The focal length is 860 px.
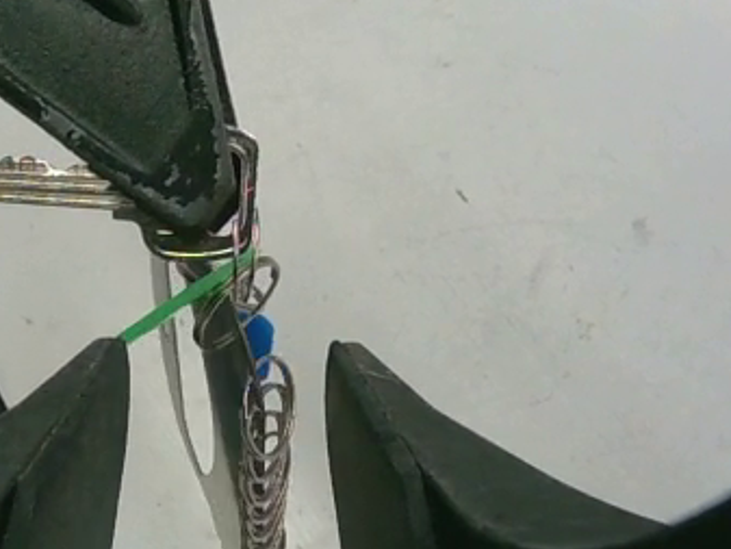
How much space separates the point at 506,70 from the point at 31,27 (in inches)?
23.33

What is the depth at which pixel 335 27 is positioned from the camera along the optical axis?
68.8cm

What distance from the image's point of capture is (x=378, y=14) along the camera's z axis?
0.700m

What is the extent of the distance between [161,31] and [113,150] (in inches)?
0.84

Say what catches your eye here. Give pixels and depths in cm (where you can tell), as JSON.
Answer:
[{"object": "silver key", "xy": [42, 187], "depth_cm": 14.1}, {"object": "green tag", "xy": [194, 294], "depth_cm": 15.0}, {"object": "blue tag", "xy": [259, 339], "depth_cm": 16.2}, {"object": "keyring", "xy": [200, 248]}]

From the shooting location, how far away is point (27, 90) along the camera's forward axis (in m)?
0.133

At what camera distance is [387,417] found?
4.20 inches

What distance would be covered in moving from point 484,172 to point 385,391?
538 millimetres

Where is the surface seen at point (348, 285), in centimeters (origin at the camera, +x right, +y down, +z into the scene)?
(-1.3, 0.7, 58.2)

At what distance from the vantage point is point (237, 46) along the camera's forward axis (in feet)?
2.179

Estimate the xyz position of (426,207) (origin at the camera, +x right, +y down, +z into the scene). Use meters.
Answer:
(0.042, -0.048, 0.620)

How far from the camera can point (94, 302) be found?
54.7cm

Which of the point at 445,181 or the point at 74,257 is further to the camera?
the point at 445,181

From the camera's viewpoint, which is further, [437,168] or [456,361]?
[437,168]

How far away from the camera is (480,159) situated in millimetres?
647

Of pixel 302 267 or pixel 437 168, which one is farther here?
pixel 437 168

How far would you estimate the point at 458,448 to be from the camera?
0.321ft

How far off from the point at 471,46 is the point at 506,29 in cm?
3.7
